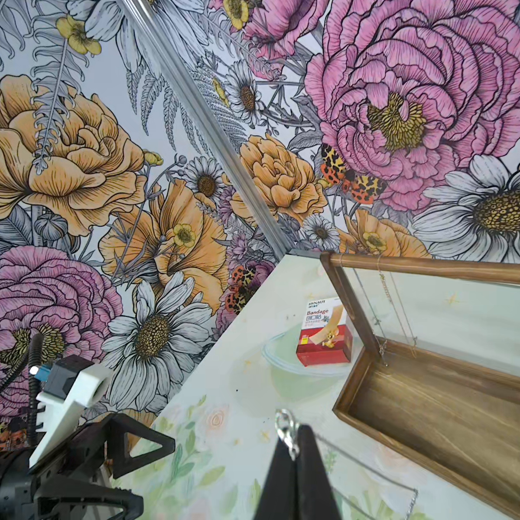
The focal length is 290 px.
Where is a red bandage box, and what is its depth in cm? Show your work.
Location: (323, 345)
Edges: (320, 299), (326, 363)
Size in the image = √((326 - 320)² + (363 - 299)²) = 64 px
Real size ≈ 12.9 cm
Depth = focal length × real size / size in the image = 290 × 12.9 / 64 = 58.5 cm
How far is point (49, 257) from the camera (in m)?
0.59
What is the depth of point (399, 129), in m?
0.49
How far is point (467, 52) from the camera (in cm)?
36.6
